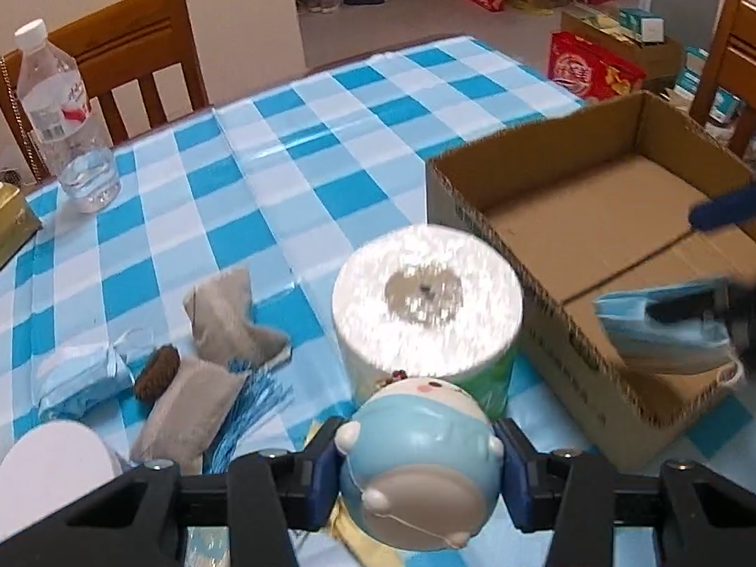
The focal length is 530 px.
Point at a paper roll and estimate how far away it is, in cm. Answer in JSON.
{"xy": [426, 300], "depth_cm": 26.6}
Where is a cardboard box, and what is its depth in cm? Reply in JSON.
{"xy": [582, 198], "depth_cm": 44.5}
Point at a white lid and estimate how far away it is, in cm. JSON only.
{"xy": [30, 36], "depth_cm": 33.6}
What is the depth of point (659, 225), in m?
0.418
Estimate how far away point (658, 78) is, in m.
1.639
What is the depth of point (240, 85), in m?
2.007
